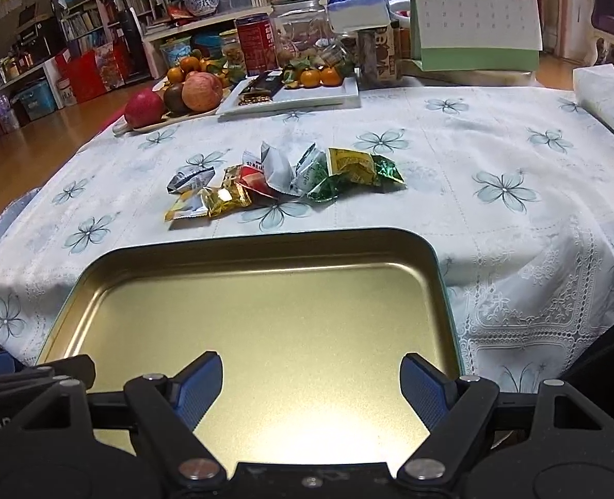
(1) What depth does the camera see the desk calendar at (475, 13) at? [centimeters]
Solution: about 56.0cm
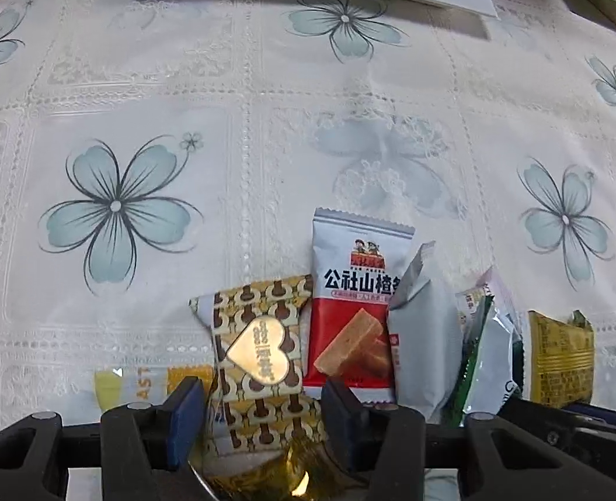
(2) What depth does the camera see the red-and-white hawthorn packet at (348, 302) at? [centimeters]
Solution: about 18.2cm
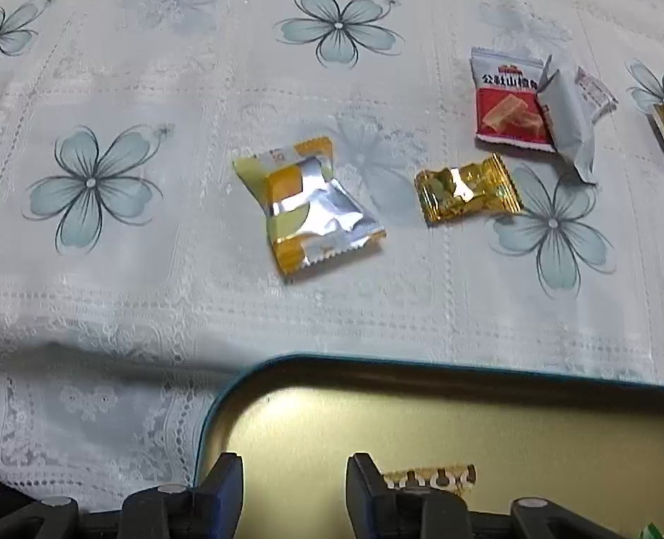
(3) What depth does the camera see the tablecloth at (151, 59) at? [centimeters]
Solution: about 30.3cm
